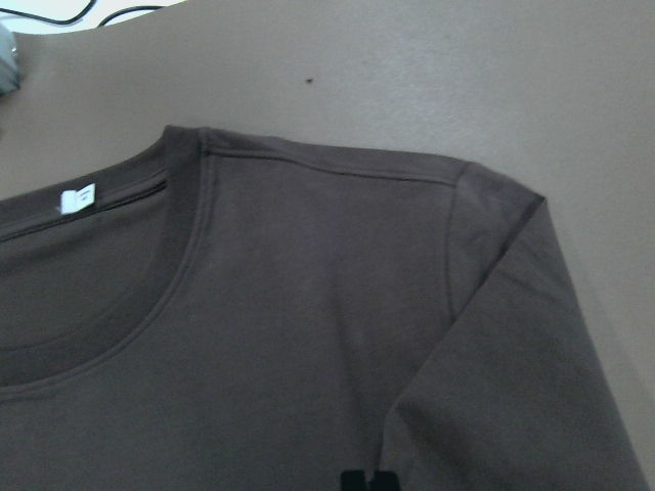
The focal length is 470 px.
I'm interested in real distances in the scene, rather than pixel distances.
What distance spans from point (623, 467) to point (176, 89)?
0.906 feet

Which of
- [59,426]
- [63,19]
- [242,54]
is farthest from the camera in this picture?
[63,19]

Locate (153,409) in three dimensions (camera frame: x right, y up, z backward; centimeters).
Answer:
(-8.0, -7.5, -21.4)

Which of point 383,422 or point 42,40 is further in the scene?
point 42,40

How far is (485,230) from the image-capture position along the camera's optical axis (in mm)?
218

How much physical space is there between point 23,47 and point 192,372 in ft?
0.717

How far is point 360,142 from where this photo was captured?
0.789ft

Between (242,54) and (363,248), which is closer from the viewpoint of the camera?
(363,248)

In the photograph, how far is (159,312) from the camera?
22.6 centimetres

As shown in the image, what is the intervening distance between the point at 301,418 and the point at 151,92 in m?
0.191

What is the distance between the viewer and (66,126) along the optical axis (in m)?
0.263

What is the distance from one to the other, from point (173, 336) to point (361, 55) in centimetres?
17.4

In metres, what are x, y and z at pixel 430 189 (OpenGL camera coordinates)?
(0.049, 0.026, -0.228)

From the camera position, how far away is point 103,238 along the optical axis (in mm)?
242

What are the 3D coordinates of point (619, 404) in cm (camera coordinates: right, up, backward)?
(11.9, -6.6, -19.3)

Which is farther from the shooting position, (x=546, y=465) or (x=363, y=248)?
(x=363, y=248)

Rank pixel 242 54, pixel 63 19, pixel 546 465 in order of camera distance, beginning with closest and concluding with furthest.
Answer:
pixel 546 465, pixel 242 54, pixel 63 19

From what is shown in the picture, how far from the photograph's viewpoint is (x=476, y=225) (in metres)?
0.219

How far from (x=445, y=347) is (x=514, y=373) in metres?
0.030

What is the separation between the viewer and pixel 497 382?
19.8 cm

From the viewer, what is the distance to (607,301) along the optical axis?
8.07 inches

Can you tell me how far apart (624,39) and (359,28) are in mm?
136

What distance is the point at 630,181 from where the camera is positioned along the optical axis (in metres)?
0.218
